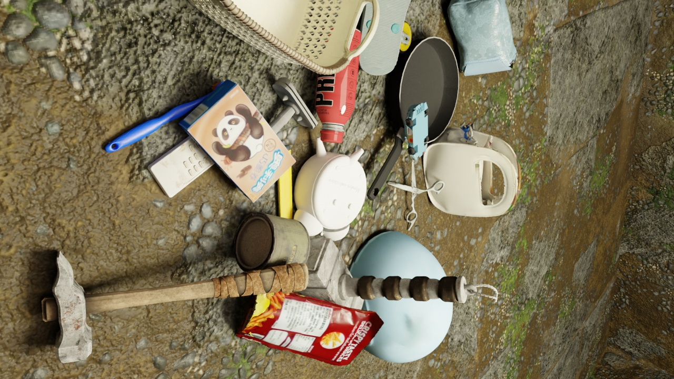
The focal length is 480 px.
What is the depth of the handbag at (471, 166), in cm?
102.1
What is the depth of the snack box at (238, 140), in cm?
65.2
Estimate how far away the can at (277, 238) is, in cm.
71.9
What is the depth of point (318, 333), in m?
0.73
